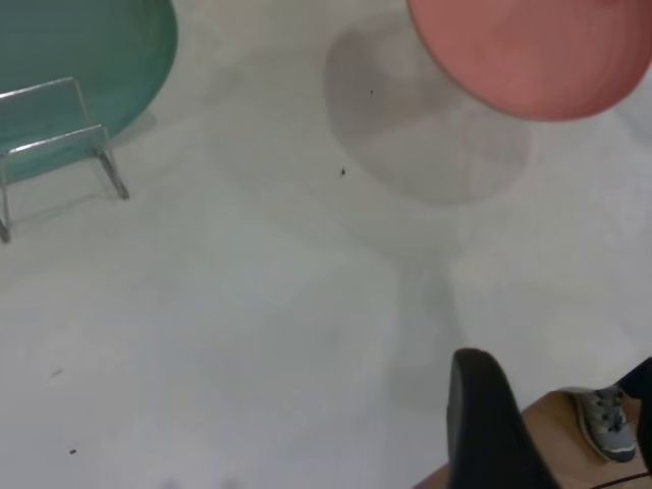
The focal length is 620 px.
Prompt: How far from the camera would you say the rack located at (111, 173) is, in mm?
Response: ~463 millimeters

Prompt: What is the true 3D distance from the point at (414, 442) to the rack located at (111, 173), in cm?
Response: ~29.8 centimeters

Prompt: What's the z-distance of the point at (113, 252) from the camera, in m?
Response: ~0.443 meters

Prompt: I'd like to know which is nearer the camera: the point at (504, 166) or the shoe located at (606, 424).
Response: the point at (504, 166)

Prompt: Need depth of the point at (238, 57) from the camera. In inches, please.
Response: ~21.1 inches

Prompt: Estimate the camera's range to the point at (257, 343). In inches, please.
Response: ~17.8 inches

